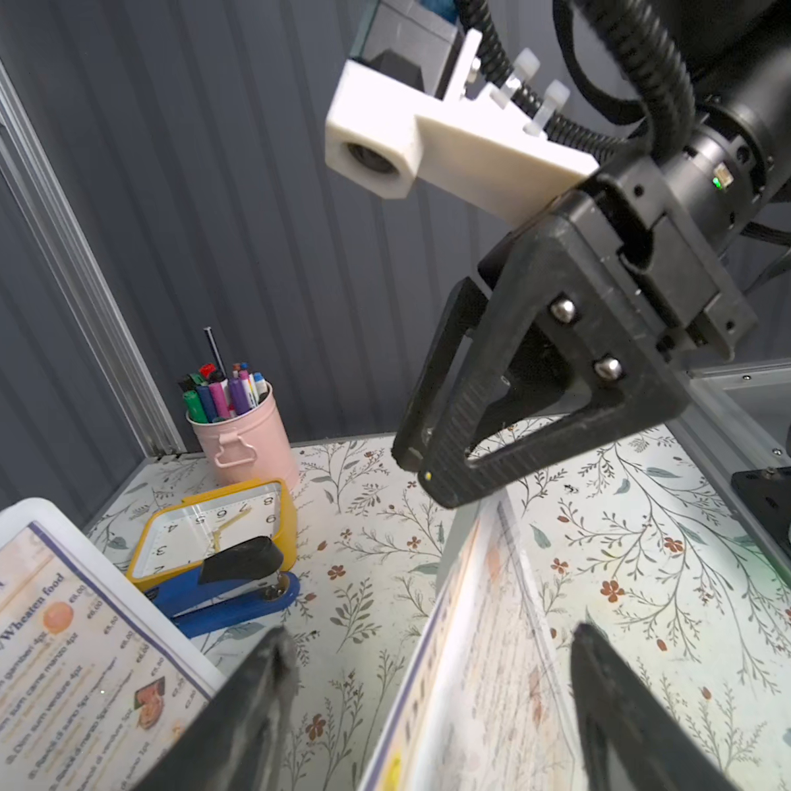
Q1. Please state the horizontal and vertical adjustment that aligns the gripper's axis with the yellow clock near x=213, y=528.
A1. Aligning the claw with the yellow clock near x=213, y=528 in the gripper's frame takes 8.7 in left and 9.2 in down.

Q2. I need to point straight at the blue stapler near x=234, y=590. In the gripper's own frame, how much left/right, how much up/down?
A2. The gripper should go 6.7 in left and 9.2 in down.

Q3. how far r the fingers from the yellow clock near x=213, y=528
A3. Roughly 17.0 in.

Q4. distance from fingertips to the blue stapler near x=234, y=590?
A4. It measures 14.2 in.

